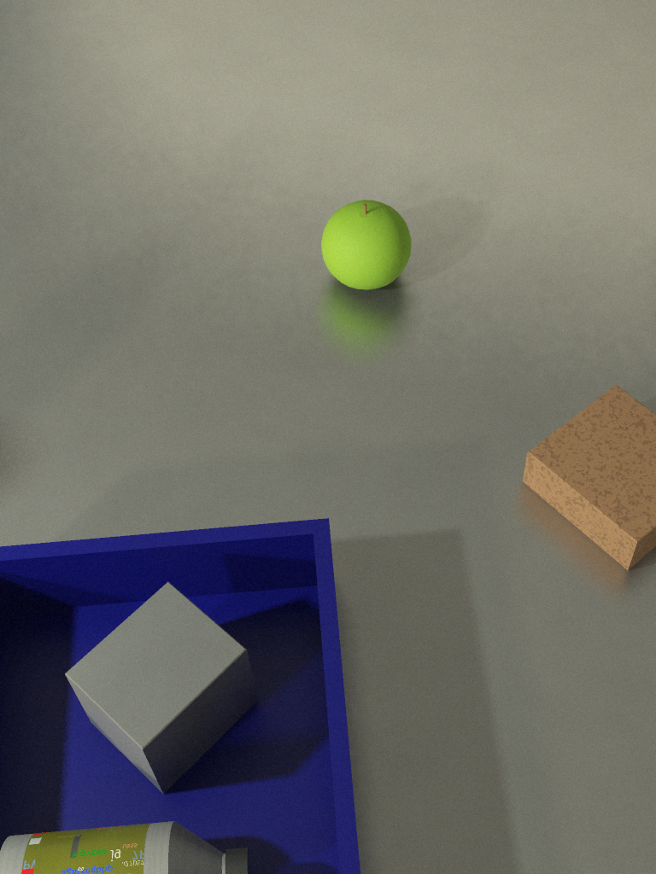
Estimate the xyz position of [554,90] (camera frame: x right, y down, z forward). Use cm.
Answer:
(23.6, -36.1, 116.0)

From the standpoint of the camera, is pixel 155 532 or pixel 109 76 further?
pixel 109 76

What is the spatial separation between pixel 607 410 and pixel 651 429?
3.5 cm

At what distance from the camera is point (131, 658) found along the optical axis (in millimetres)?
702

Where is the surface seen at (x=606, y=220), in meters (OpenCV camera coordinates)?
(0.260, -0.202, 1.039)

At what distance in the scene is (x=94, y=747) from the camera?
0.751 m

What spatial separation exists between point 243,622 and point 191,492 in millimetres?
125

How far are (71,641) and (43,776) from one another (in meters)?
0.098

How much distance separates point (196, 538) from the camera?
76.1 cm

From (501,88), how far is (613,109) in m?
0.117

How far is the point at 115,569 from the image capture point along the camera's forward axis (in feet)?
2.553

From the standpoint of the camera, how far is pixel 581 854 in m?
0.698

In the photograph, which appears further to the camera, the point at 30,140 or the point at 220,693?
the point at 30,140

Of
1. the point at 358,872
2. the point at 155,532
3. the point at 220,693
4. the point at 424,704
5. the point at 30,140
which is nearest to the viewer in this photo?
the point at 358,872

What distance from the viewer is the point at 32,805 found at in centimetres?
72.9

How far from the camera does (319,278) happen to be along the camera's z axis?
3.314ft

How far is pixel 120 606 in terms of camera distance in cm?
81.4

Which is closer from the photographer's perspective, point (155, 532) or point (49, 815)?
point (49, 815)

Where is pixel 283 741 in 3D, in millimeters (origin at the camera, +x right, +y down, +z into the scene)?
(-30, 204, 748)

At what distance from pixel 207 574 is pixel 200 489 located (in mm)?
102

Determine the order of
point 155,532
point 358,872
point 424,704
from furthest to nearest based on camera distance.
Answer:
point 155,532, point 424,704, point 358,872

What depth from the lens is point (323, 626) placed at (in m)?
0.718

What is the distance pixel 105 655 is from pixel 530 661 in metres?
0.292
